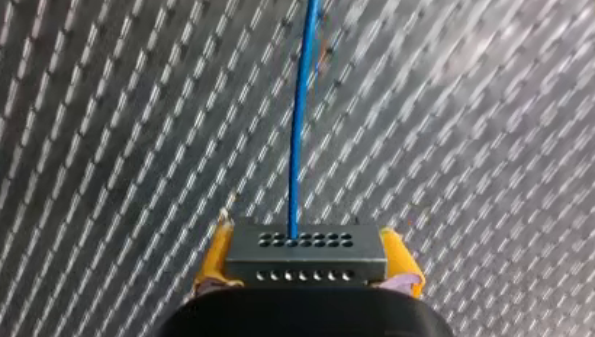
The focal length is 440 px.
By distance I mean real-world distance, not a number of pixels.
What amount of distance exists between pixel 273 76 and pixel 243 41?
2.5 centimetres

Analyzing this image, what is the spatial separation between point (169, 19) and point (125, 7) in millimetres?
23

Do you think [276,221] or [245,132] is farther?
[276,221]

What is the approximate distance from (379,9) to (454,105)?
7.1cm

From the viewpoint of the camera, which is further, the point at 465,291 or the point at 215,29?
the point at 465,291

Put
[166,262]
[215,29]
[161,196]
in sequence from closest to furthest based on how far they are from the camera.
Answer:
[215,29]
[161,196]
[166,262]

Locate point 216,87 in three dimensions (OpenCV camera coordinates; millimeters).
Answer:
(-47, -47, 256)

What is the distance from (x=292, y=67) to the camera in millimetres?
250

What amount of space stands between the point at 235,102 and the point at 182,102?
32 mm

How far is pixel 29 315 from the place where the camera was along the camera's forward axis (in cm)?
33.8

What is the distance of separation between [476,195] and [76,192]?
261 mm

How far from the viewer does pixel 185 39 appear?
0.244 meters

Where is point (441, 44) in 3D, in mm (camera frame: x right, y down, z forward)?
(79, -68, 241)

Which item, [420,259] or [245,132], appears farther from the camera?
[420,259]

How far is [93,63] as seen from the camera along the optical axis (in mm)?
252

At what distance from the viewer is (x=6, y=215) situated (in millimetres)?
298

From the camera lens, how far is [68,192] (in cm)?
28.9

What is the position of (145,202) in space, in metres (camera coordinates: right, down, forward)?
(-0.101, 0.023, 0.291)

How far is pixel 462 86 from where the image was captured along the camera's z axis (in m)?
0.251

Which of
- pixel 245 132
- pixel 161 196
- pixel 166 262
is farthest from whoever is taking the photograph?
pixel 166 262

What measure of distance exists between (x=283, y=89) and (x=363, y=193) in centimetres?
8.5

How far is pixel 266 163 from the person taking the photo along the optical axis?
0.276 m

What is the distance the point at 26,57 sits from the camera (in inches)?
9.89
